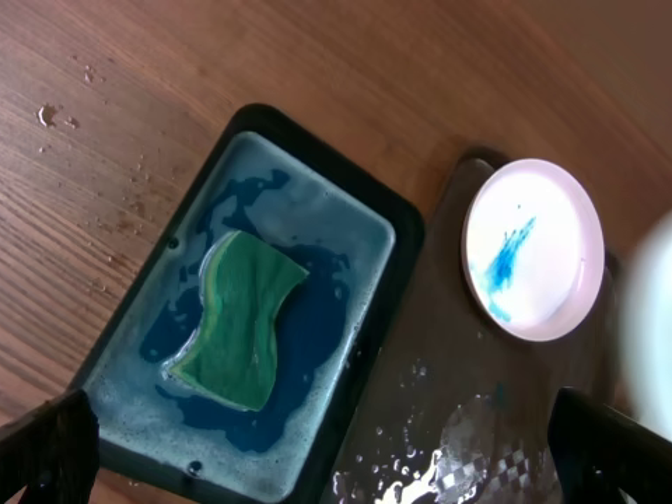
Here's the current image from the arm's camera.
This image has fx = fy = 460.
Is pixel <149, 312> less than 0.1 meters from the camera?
no
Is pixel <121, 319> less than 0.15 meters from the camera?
no
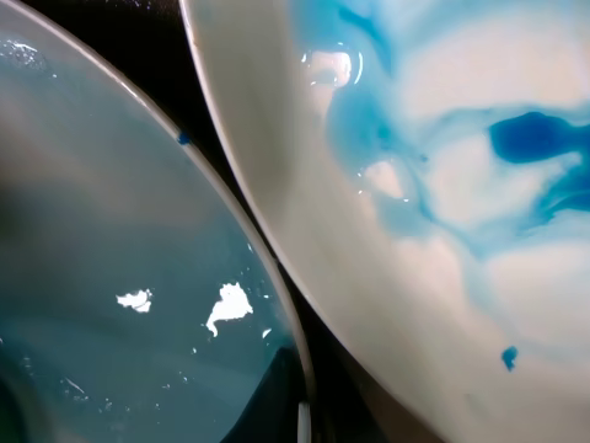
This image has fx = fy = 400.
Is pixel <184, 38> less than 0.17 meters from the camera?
yes
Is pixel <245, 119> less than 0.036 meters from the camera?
no
